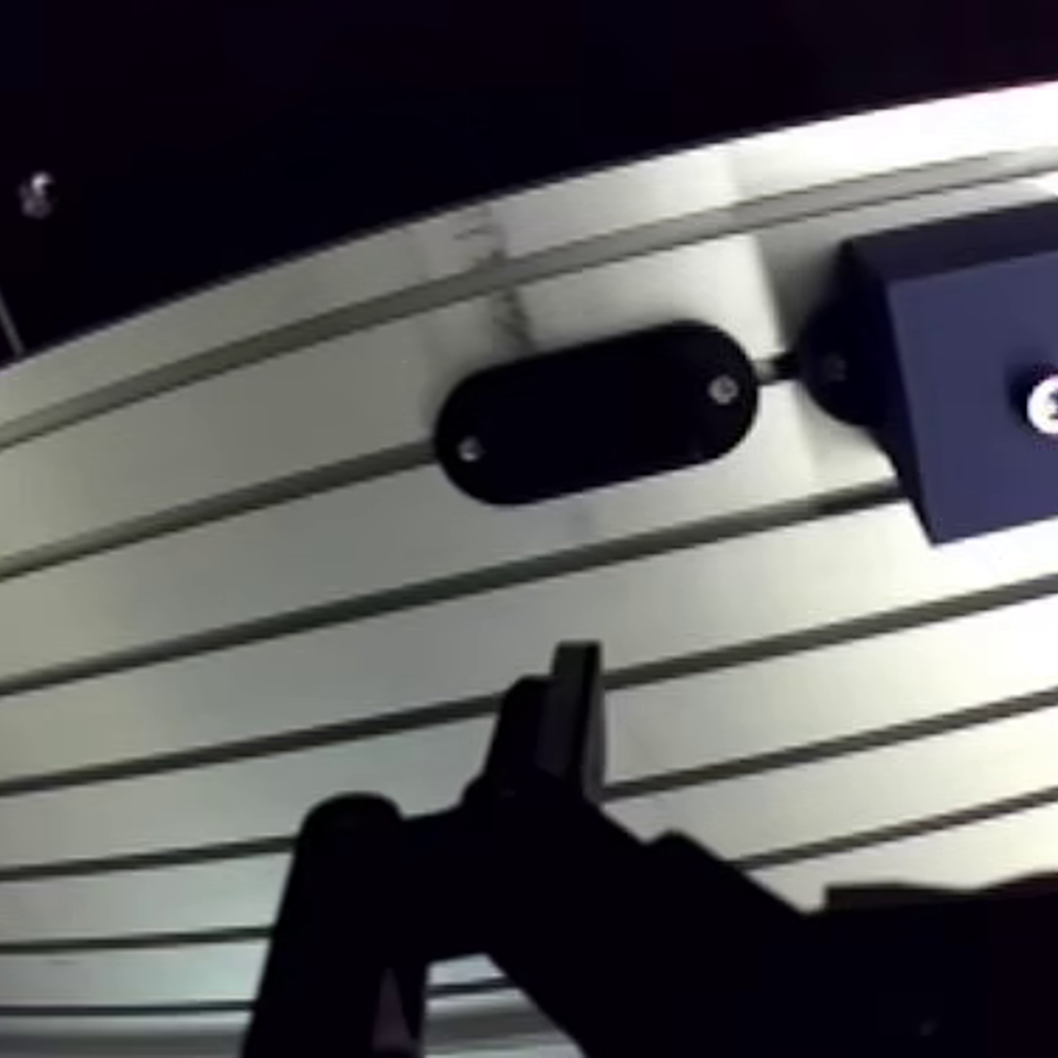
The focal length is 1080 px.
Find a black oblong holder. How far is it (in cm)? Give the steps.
Location: (589, 417)
Opposite edges: (437, 452), (755, 377)
Size in the image = √((755 - 437)² + (452 - 377)²) = 327 px
True size ≈ 10.3 cm
Distance = focal length × true size / size in the image = 1080 × 10.3 / 327 = 34.0 cm
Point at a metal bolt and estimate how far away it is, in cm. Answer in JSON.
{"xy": [37, 189], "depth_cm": 107.3}
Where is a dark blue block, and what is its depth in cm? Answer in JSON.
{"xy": [1003, 299], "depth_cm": 26.0}
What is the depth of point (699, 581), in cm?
37.1
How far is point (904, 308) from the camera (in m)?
0.26
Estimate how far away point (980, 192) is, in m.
0.32
